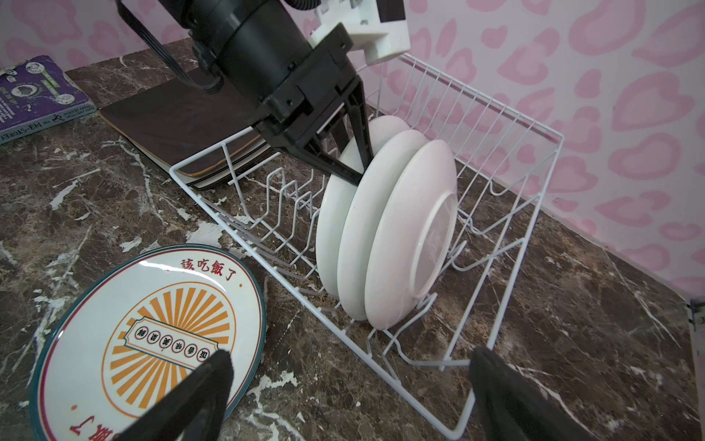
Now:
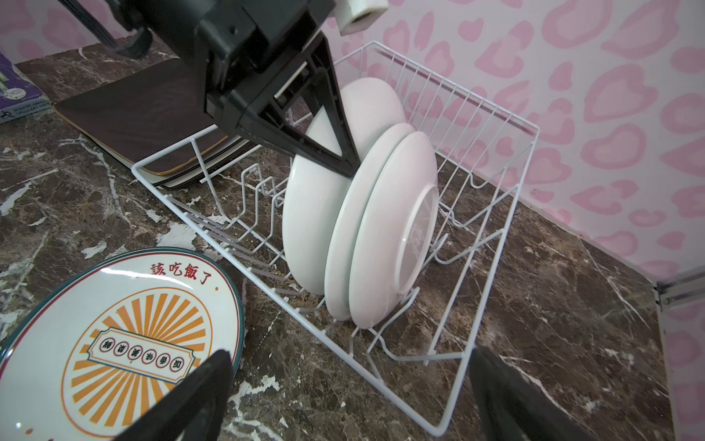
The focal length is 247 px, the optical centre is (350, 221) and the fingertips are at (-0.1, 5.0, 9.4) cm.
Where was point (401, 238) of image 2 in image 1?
[417, 242]
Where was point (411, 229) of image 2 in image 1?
[427, 234]
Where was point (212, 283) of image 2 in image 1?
[236, 280]
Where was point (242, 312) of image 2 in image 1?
[264, 309]
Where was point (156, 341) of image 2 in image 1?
[185, 332]
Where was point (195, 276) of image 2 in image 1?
[221, 272]
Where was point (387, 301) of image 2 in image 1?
[402, 304]
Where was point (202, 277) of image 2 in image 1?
[228, 274]
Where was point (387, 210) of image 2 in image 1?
[404, 215]
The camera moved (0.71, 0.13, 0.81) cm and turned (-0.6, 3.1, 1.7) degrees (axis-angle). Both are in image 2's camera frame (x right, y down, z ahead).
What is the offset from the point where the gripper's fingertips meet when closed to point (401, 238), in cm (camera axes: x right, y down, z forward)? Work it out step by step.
Same point in image 1: (417, 242)
Lens distortion: small
Corrected for the turn = (417, 242) rotated by (0.6, -3.1, -1.7) degrees = (403, 237)
Shift in x = 403 - 401 = 2 px, too small to triangulate
Depth ~ 21.1 cm
Right of the camera = (x - centre x) * depth / focal length = (401 - 350) * 21.1 / 247 = 4.4 cm
Down from the camera = (y - centre y) * depth / focal length = (238 - 221) * 21.1 / 247 = 1.5 cm
Offset = (right, down, depth) - fingertips = (4.4, 1.5, 21.1) - (-0.1, 5.0, 9.4) = (4.5, -3.5, 11.7) cm
Between the fingers? no
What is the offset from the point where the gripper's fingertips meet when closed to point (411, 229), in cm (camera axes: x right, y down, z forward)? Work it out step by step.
Same point in image 1: (427, 234)
Lens distortion: small
Corrected for the turn = (427, 234) rotated by (0.6, -3.1, -1.7) degrees = (413, 229)
Shift in x = 413 - 411 = 2 px, too small to triangulate
Depth ~ 21.5 cm
Right of the camera = (x - centre x) * depth / focal length = (411 - 350) * 21.5 / 247 = 5.3 cm
Down from the camera = (y - centre y) * depth / focal length = (229 - 221) * 21.5 / 247 = 0.7 cm
Offset = (right, down, depth) - fingertips = (5.3, 0.7, 21.5) - (-0.1, 5.0, 9.4) = (5.4, -4.3, 12.1) cm
Between the fingers? no
